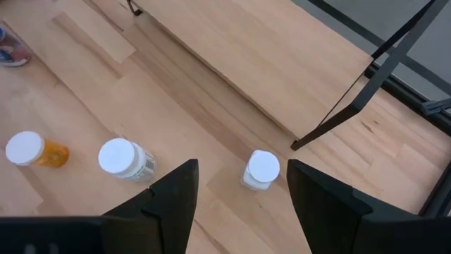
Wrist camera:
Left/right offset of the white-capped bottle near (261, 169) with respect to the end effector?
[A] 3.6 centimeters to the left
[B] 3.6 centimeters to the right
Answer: B
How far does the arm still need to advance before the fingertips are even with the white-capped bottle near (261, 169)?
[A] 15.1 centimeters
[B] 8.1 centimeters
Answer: A
